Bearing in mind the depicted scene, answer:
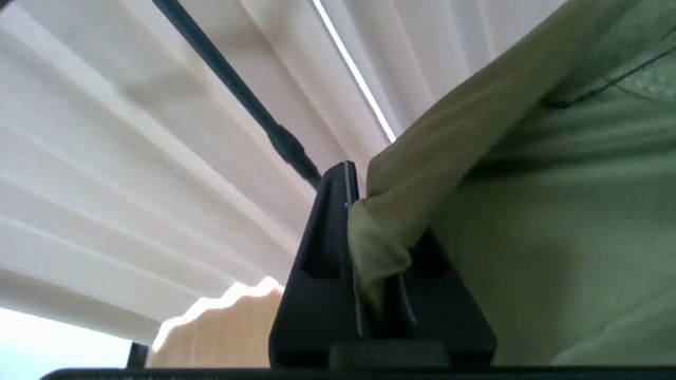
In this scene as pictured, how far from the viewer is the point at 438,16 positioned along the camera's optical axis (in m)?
0.585

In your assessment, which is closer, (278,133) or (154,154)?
(278,133)

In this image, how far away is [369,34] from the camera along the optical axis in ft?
1.929

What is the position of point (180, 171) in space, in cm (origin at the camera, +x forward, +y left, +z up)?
(73.5, 33.1, 3.9)

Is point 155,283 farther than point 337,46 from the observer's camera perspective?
Yes

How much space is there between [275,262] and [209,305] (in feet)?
1.225

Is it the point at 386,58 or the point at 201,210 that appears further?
the point at 201,210

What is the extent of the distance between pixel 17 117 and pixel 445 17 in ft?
2.538

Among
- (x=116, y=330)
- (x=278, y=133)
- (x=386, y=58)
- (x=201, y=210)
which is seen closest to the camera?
(x=278, y=133)

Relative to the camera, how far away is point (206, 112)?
644mm

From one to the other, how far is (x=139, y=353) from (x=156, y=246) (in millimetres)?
828

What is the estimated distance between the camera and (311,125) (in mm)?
719

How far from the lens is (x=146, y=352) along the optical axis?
144.9 centimetres

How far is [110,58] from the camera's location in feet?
1.803

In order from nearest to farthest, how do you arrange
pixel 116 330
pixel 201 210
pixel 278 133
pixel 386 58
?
1. pixel 278 133
2. pixel 386 58
3. pixel 201 210
4. pixel 116 330

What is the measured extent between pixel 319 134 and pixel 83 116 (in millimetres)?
434

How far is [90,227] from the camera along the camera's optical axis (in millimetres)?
842

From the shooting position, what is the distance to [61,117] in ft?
2.010

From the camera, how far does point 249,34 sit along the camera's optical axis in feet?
1.828

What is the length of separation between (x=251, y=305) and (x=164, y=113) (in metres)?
0.880

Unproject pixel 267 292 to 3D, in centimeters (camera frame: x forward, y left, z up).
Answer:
(123.9, 24.3, -37.2)

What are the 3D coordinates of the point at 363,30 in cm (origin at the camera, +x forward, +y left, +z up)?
(58.0, -4.8, 26.9)

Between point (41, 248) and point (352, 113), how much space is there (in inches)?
34.48
